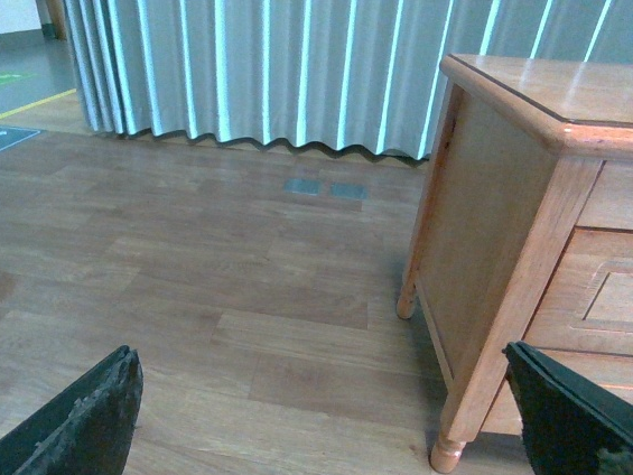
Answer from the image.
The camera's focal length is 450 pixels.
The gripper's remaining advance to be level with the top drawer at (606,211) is 305 mm.
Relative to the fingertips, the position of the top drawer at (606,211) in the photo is higher.
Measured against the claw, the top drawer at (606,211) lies right.
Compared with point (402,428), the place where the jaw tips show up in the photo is higher.
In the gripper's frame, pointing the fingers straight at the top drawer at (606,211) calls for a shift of 299 mm right and 88 mm down.
